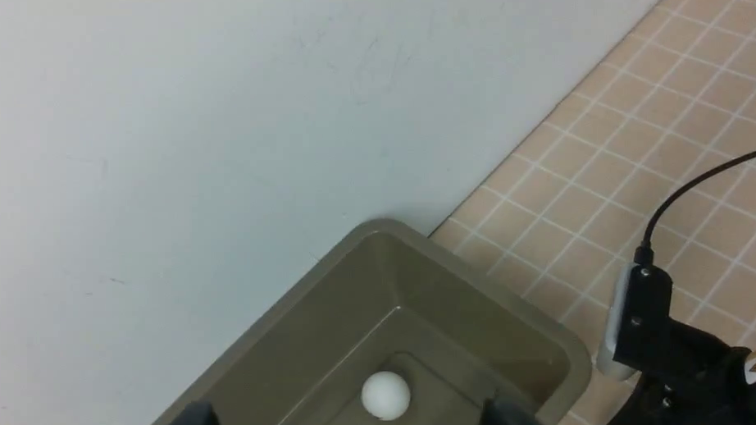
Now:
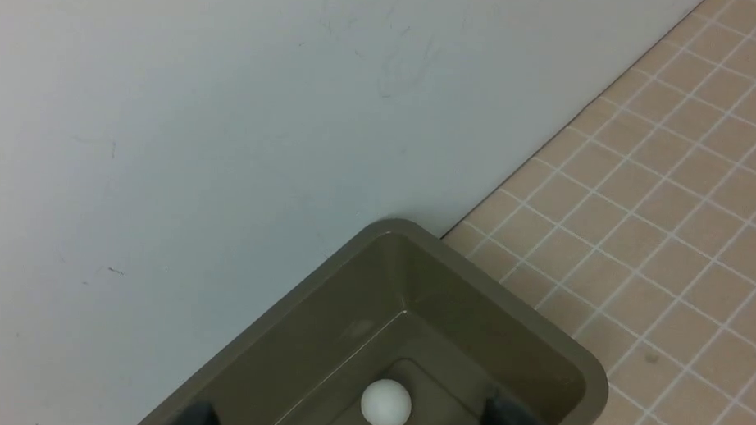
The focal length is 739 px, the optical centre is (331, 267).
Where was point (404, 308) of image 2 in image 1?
[398, 304]
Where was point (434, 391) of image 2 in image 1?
[430, 381]
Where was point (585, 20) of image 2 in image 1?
[552, 20]
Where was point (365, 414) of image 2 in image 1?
[366, 406]
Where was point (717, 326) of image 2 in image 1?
[698, 302]
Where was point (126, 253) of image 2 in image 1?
[130, 264]
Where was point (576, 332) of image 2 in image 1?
[563, 317]
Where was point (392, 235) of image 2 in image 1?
[380, 234]
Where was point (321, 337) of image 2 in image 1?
[320, 336]
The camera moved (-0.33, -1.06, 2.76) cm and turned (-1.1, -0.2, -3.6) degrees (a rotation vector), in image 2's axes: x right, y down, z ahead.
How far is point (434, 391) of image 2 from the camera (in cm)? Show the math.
Same point in image 1: (430, 381)
Lens distortion: small
Without the rotation = (430, 381) rotated by (1.1, 0.2, 3.6) degrees = (425, 373)
Parallax in y = 373 - 391 = -18 px
Pixels from centre = 373 - 267 = 106 px
Depth = (focal length * move down - pixels from centre * move ahead) / parallax = (739 * (-1.06) - 106 * 2.76) / (-18) = (-783.34 - 292.56) / (-18) = -1075.9 / (-18) = 59.8 cm
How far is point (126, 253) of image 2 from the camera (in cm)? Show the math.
Same point in image 1: (130, 264)
Lens distortion: small
Without the rotation = (130, 264) rotated by (1.1, 0.2, 3.6) degrees = (134, 237)
Parallax in y = 237 - 253 = -16 px
Pixels from centre = 237 - 267 = -30 px
Depth = (focal length * move down - pixels from centre * move ahead) / parallax = (739 * (-1.06) - (-30) * 2.76) / (-16) = (-783.34 - (-82.8)) / (-16) = -700.54 / (-16) = 43.8 cm
